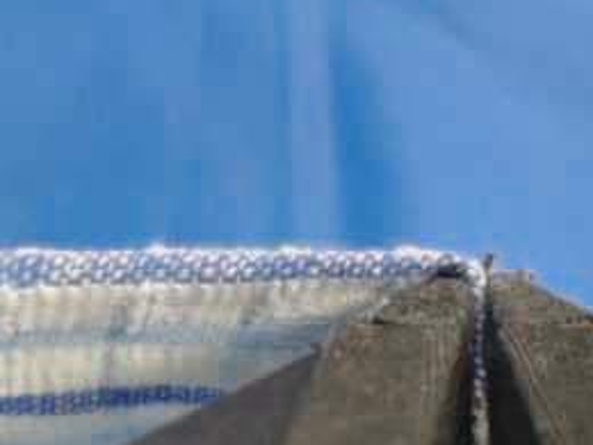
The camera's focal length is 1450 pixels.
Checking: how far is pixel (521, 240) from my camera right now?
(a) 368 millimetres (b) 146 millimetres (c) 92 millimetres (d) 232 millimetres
a
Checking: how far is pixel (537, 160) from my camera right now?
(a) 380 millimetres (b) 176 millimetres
a
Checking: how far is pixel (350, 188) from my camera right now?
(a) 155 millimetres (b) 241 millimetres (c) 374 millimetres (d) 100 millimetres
c
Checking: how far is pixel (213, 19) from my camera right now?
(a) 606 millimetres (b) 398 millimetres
b
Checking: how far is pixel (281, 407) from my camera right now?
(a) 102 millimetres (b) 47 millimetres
a
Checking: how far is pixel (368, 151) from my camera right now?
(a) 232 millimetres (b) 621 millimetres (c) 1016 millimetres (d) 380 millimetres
d
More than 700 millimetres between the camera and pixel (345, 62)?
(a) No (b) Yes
a
